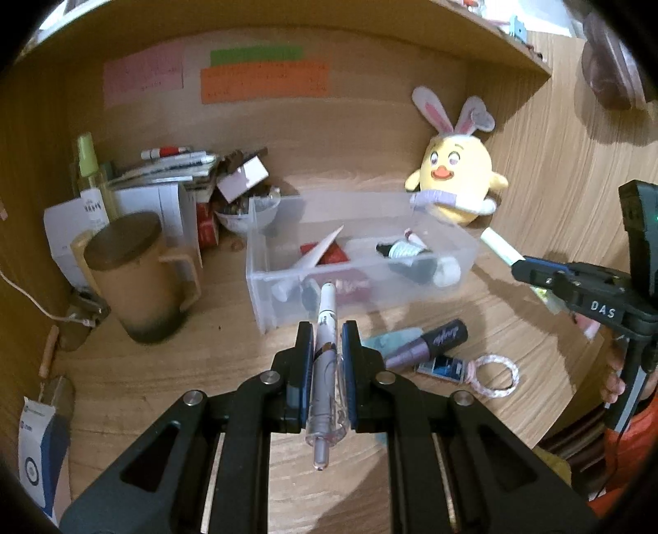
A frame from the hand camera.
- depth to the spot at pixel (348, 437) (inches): 7
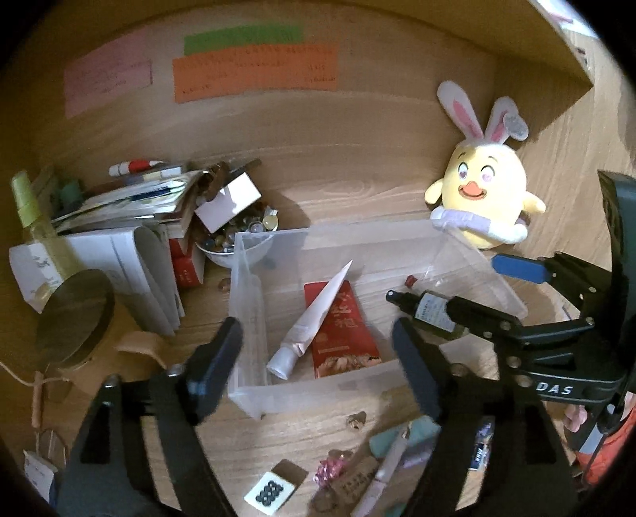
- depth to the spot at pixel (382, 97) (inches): 11
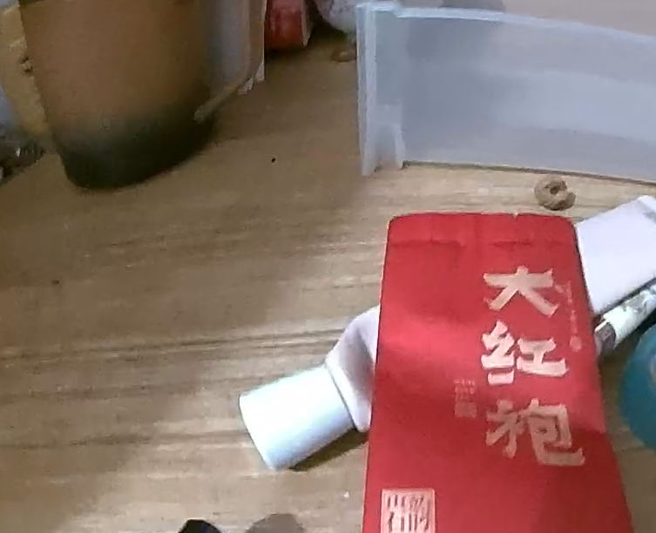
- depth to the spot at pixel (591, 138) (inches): 8
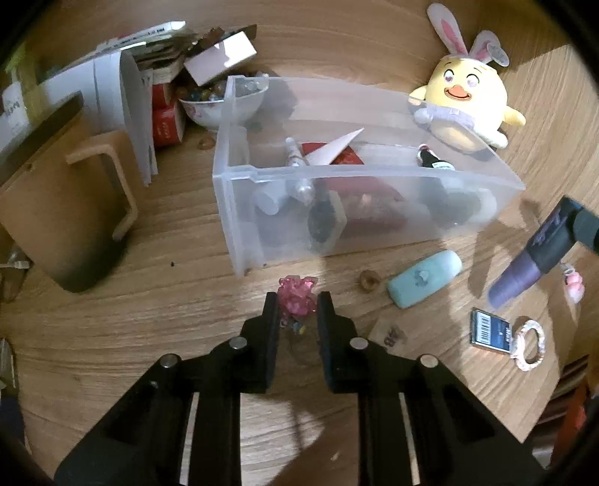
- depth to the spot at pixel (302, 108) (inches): 8
